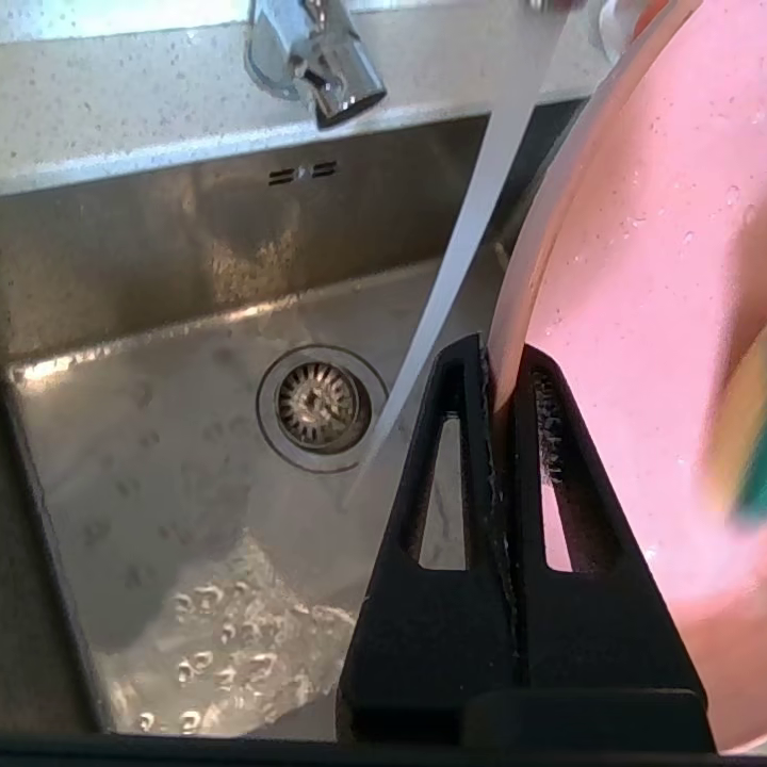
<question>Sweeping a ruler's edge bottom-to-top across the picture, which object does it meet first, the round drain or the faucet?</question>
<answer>the round drain</answer>
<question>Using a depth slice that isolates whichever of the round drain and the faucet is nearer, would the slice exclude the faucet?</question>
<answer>no</answer>
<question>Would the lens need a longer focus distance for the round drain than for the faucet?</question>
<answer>yes</answer>
